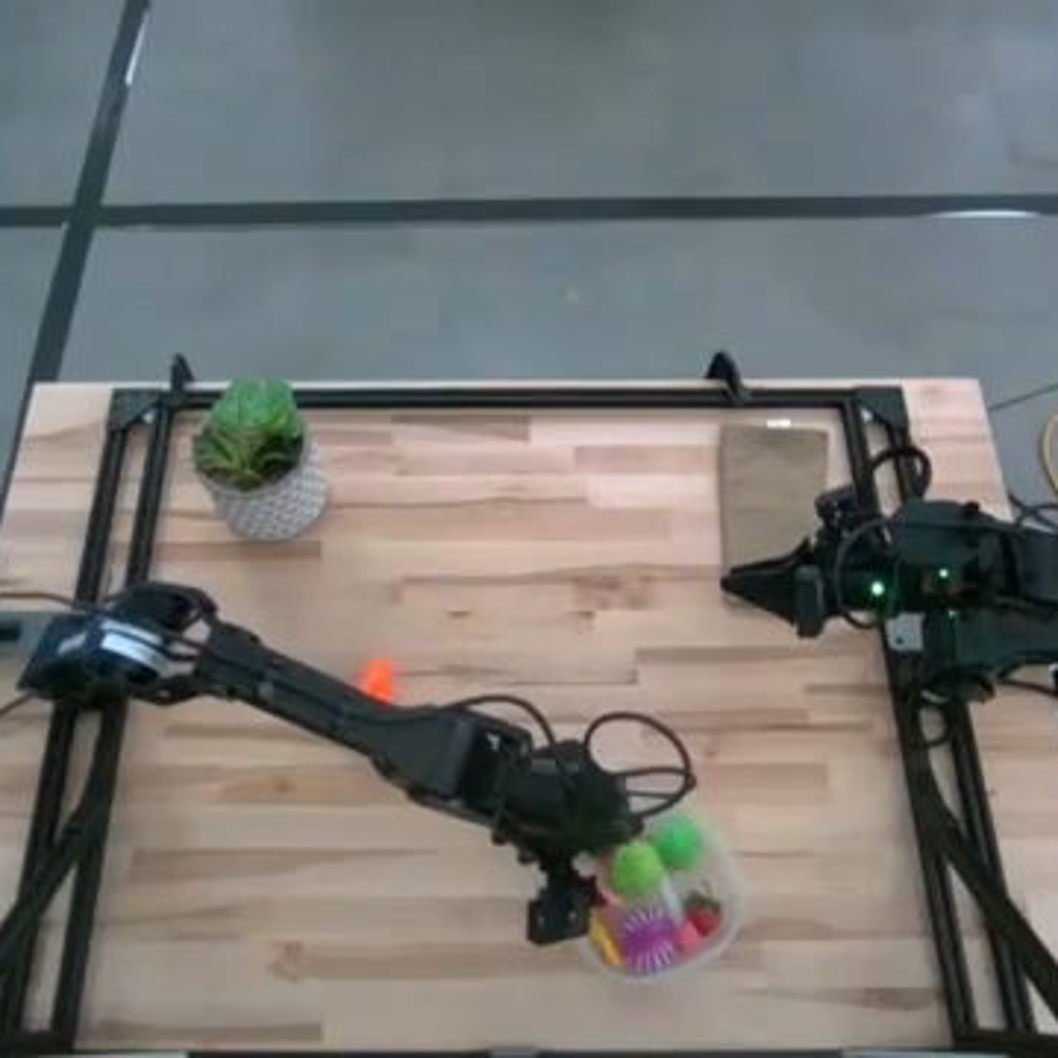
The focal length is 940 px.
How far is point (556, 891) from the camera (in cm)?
77.7
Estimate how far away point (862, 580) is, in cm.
80.4
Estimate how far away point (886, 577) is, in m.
0.795
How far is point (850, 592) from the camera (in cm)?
80.9
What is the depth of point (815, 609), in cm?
76.2
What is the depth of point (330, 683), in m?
0.705
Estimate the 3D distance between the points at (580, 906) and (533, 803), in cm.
12.1
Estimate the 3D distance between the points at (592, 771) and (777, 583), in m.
0.252
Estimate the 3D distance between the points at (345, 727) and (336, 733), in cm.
0.8
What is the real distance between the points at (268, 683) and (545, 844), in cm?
28.0
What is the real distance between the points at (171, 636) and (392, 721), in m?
0.184
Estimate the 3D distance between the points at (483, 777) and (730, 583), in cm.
29.7
